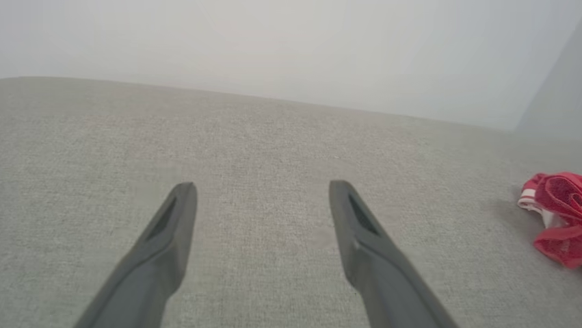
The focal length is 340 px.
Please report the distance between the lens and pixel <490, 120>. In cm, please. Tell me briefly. I'd estimate 78.2 centimeters.
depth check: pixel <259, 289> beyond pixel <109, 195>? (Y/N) N
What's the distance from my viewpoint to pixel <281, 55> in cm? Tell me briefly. The camera is 64.3 centimeters from pixel <281, 55>.
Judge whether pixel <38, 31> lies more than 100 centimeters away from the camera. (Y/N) N
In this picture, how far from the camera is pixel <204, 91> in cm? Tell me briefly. Pixel <204, 91> sits about 47.1 centimeters away.
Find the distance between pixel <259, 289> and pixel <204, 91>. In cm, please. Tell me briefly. About 33.3 centimeters.
